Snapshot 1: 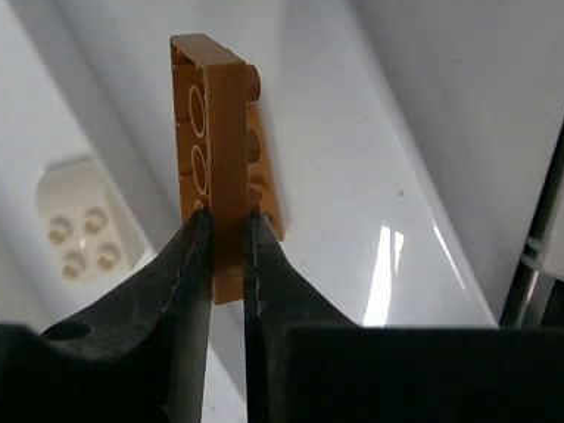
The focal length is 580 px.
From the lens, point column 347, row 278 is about 0.256 meters away.
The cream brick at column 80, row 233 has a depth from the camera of 0.236 meters.
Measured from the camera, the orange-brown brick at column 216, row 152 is 0.131 meters away.
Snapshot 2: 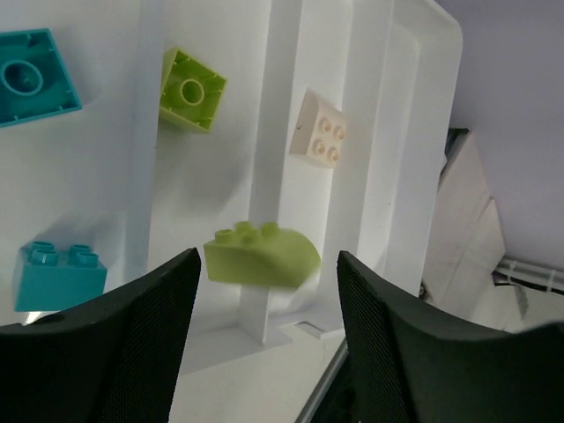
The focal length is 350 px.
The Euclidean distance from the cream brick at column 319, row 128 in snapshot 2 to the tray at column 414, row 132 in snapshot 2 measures 0.142 meters.
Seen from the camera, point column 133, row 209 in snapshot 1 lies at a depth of 0.227 meters.
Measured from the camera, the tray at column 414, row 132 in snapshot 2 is 0.335 meters away.
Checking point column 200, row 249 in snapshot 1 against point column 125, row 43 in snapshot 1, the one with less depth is point column 200, row 249 in snapshot 1.
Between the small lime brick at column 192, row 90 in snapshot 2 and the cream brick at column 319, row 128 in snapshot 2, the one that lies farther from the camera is the cream brick.
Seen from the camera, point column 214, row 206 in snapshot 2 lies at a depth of 0.220 meters.
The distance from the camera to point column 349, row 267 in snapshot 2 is 0.123 meters.
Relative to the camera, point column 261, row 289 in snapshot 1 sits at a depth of 0.095 meters.
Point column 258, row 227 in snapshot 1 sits 0.133 meters from the camera.
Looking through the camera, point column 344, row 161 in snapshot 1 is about 0.239 meters away.
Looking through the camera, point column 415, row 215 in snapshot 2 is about 0.335 meters away.
